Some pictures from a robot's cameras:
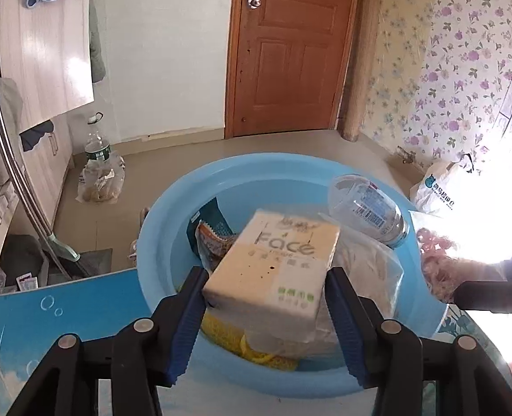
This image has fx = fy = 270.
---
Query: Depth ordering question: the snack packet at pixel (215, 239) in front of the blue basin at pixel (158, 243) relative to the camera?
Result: No.
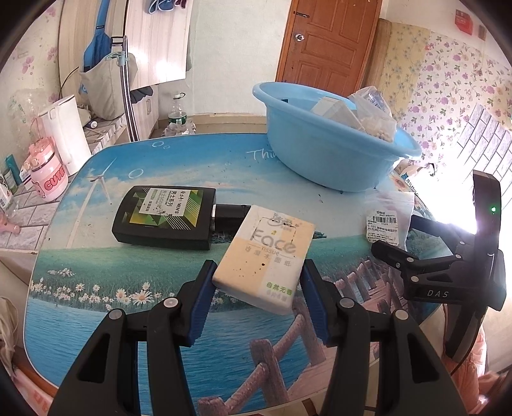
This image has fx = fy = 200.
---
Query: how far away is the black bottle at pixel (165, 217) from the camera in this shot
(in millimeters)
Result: 149
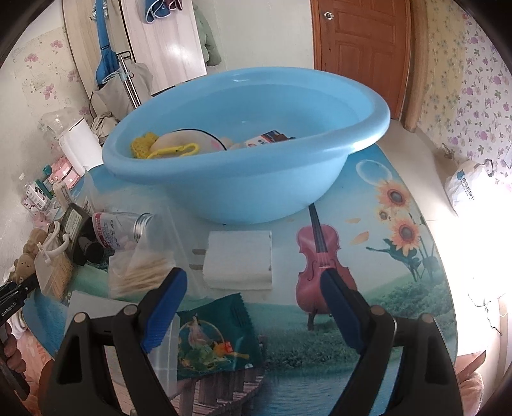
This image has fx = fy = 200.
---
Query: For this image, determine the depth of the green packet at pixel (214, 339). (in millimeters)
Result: 108
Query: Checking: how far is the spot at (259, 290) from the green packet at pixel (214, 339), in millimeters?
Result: 48
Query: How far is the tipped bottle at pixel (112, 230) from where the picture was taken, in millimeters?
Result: 149
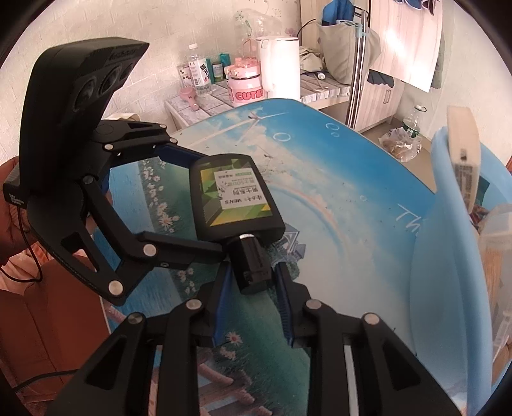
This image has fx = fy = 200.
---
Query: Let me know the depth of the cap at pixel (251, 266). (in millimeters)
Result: 108
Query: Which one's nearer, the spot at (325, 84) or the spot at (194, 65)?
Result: spot at (194, 65)
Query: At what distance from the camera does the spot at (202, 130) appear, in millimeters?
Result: 259
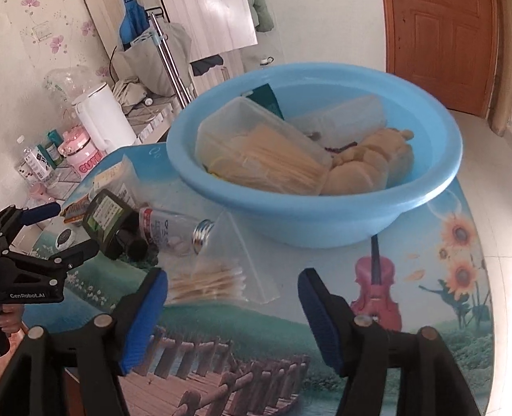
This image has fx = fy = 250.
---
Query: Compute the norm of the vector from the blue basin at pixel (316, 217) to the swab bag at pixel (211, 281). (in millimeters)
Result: 111
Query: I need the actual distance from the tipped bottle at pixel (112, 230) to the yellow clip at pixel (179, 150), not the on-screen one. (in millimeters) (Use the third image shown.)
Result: 100
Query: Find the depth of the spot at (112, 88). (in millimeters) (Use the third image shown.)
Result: 549
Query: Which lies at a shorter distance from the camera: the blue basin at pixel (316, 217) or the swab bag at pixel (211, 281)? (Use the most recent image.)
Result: blue basin
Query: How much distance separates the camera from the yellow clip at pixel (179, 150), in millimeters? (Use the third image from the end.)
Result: 134
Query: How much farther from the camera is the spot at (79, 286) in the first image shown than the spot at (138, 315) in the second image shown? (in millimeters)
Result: 185
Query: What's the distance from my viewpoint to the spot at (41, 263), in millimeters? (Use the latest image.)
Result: 144
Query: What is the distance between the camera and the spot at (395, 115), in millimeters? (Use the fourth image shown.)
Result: 1094
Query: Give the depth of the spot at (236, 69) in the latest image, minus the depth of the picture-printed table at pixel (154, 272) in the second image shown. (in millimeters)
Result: 1259
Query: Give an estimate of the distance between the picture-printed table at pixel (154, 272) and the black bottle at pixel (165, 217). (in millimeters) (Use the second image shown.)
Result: 45
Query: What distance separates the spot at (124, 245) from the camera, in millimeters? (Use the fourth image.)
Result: 82
